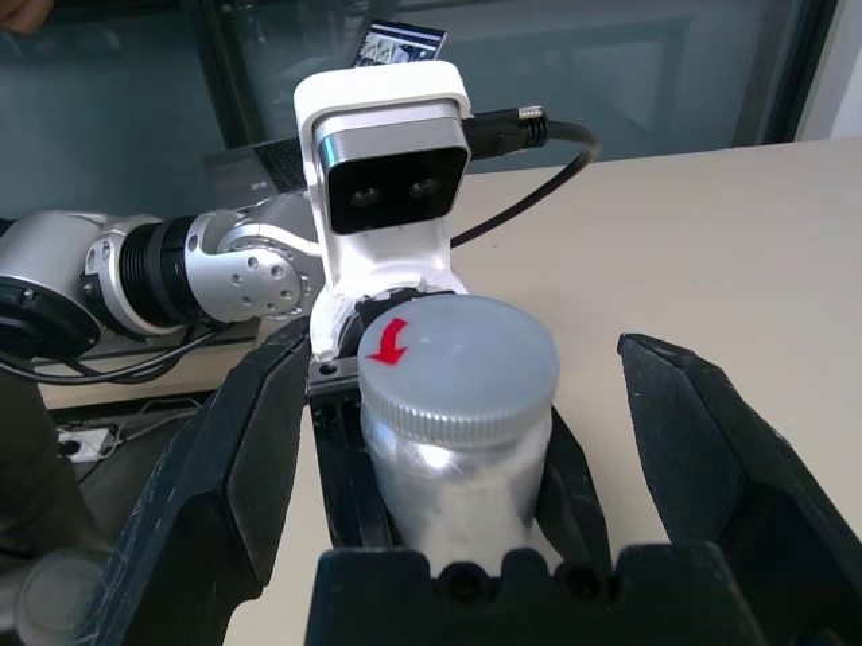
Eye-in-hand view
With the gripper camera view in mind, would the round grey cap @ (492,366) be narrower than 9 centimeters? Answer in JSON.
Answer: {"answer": true}
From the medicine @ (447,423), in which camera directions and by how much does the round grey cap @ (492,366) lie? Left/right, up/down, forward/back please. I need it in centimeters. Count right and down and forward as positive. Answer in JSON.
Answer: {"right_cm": 1.2, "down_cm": -1.2, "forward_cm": 1.1}
